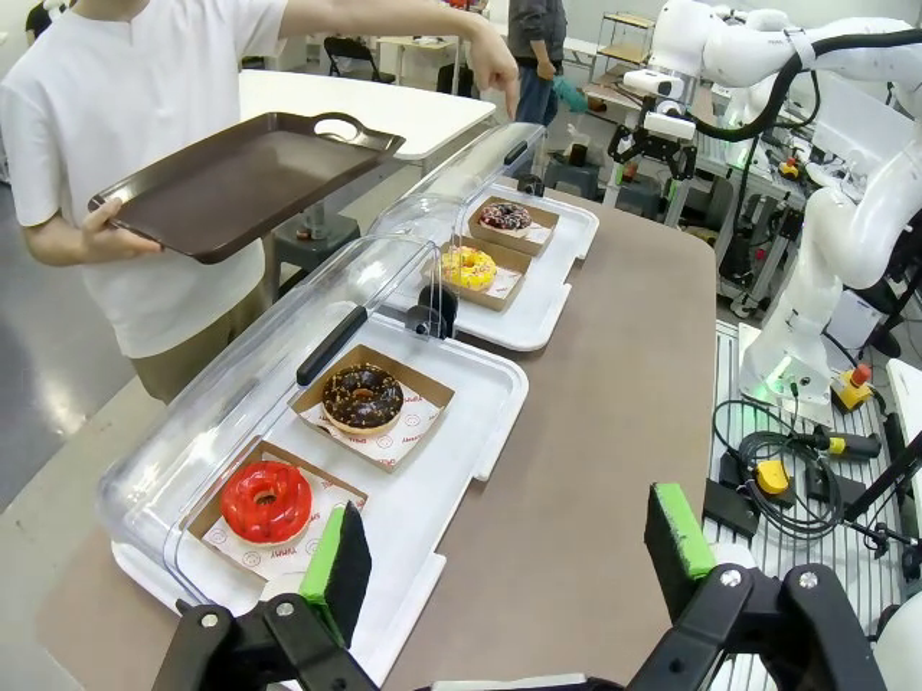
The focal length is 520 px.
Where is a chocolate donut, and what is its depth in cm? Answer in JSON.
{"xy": [363, 399], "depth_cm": 57.9}
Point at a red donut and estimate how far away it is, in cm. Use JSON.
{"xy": [267, 495], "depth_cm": 47.3}
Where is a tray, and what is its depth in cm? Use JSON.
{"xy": [411, 504], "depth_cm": 51.8}
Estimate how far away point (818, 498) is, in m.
0.735
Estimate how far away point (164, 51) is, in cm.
50.6
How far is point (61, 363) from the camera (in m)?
1.649
